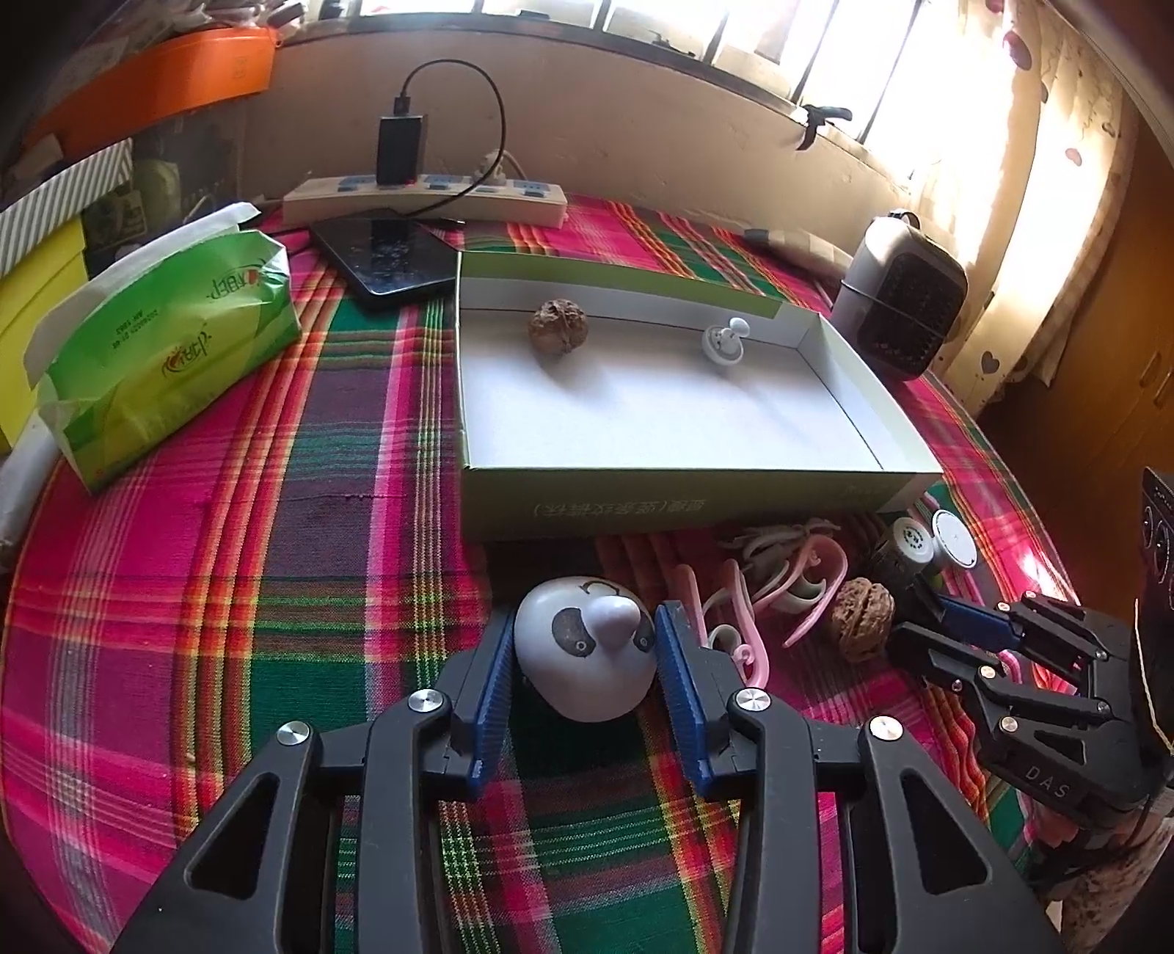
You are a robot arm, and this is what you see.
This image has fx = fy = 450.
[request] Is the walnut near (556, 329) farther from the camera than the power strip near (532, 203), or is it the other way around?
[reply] The power strip.
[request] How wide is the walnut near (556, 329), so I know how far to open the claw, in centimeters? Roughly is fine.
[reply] Roughly 3 cm.
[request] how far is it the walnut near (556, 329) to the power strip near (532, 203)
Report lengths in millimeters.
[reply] Roughly 214 mm.
